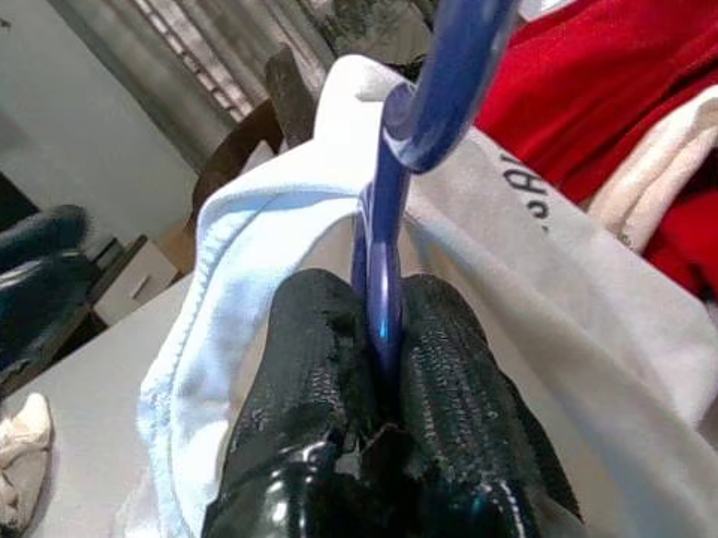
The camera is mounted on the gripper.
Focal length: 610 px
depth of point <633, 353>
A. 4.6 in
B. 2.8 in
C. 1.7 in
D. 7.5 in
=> D. 7.5 in
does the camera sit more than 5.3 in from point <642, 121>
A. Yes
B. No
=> A. Yes
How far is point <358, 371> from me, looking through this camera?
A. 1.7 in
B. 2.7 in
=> B. 2.7 in
